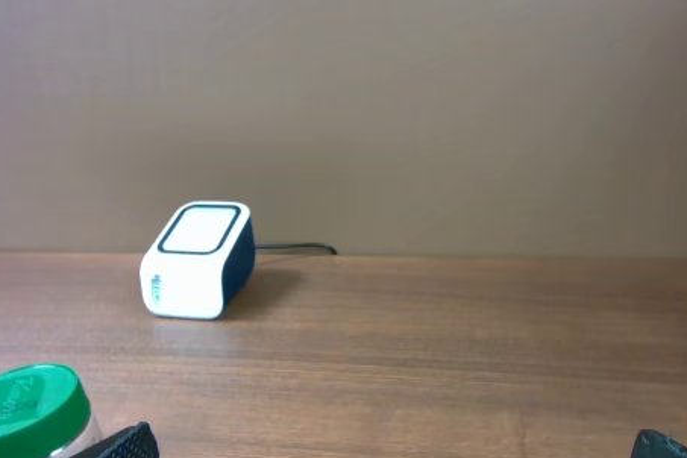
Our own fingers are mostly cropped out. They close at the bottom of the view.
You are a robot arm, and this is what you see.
the jar from gripper fingertips ... 9.9 inches
